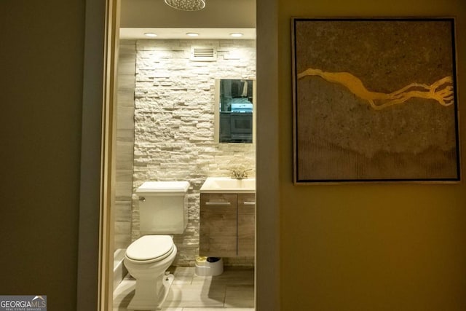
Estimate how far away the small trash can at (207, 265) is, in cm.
281.4
